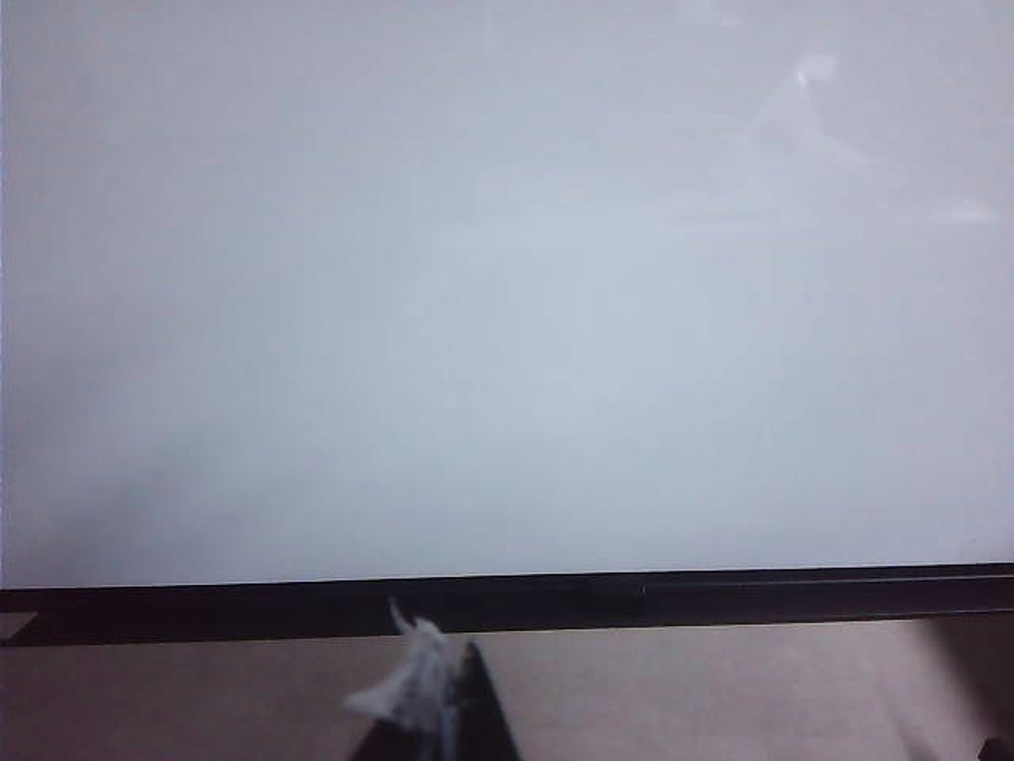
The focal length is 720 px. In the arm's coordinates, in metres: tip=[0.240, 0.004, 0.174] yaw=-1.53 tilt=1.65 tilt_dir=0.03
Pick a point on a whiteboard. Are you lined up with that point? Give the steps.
Whiteboard: pixel (392, 289)
Where the gripper would land, going straight down: below the image
Offset right in the image ≈ -0.052 m
Offset up in the image ≈ 0.250 m
Image right, in the arm's axes = (cos(yaw), sin(yaw)) = (cos(-1.53), sin(-1.53)) = (0.041, -0.999)
Image up, in the arm's axes = (-sin(yaw), cos(yaw)) = (0.999, 0.041)
Move = offset right * image right + offset up * image up = -0.052 * (0.041, -0.999) + 0.250 * (0.999, 0.041) = (0.248, 0.062) m
Target = tip + move = (0.240, 0.004) + (0.248, 0.062) = (0.488, 0.066) m
Distance to move = sqrt(0.248^2 + 0.062^2) = 0.256 m
Lined up (within 0.02 m)? 0.256 >= 0.02, so no
